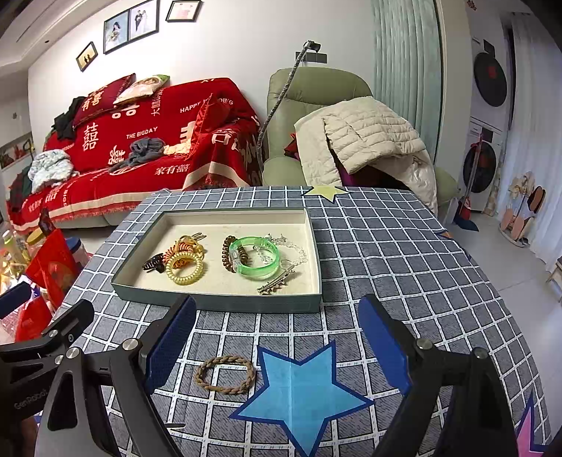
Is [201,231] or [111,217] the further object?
[111,217]

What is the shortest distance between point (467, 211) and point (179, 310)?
197.5 centimetres

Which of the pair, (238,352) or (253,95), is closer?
(238,352)

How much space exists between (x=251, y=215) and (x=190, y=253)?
0.14 m

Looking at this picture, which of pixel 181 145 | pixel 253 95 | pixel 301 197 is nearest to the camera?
pixel 301 197

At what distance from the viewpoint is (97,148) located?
1.43m

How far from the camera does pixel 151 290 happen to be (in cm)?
24.6

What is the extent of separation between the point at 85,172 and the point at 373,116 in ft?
7.25

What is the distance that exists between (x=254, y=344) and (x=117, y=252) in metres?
0.33

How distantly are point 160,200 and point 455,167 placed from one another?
1642 mm

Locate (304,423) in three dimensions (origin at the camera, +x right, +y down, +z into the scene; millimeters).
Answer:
(23, 178, 150)

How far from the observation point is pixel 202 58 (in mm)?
1425

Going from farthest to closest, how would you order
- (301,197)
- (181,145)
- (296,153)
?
(181,145) → (296,153) → (301,197)

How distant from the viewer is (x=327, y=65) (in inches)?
58.63

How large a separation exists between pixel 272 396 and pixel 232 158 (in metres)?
0.98

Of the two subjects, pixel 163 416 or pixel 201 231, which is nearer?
pixel 163 416

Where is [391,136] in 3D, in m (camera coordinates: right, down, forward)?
(0.405, -0.337, 0.712)

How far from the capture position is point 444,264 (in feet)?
1.06

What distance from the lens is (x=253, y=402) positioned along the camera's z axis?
0.17 metres

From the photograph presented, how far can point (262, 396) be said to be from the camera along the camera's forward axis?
0.18 m

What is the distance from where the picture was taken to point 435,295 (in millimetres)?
269

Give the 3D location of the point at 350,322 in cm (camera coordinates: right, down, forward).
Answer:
(8.4, 11.3, 24.9)

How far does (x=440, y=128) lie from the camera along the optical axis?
40.51 inches
